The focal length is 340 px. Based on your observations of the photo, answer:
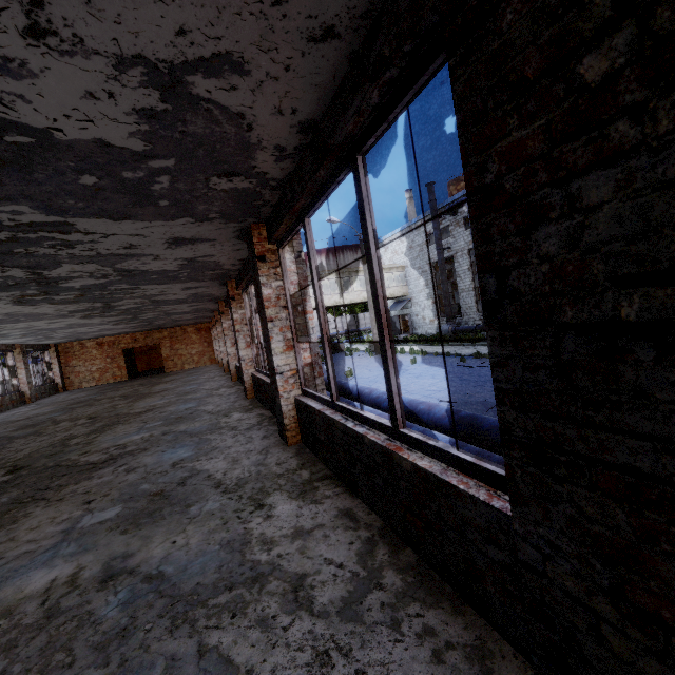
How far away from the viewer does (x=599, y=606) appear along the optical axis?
3.16 feet

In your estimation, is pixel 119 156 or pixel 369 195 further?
pixel 119 156

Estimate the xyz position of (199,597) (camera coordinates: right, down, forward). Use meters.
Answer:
(-0.91, 1.72, 2.24)

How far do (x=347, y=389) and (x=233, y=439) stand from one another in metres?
3.30

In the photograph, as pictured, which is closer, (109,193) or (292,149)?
(292,149)

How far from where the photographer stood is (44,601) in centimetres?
244

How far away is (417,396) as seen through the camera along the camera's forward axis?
1130 cm

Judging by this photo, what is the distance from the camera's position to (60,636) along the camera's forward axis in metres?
2.10

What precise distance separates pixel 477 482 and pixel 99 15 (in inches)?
114

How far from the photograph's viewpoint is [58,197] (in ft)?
10.3

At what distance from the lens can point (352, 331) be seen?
5512cm

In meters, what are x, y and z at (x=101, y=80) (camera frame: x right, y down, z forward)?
(-1.32, -1.44, 1.90)

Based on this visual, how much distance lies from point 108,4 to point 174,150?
1.21 metres

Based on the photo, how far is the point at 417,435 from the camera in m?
2.33

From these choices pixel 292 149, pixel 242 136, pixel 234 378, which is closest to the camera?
pixel 242 136

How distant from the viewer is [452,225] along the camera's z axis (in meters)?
27.8

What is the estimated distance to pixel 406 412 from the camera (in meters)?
5.83

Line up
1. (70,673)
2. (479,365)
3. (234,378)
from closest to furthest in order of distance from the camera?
(70,673)
(234,378)
(479,365)

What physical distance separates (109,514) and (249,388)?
213 inches

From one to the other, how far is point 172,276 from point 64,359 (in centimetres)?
2139

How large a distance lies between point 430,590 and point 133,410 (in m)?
10.6

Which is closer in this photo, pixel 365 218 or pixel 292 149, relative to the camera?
pixel 365 218

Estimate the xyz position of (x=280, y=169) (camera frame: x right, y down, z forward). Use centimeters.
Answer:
(-56, -163, 326)
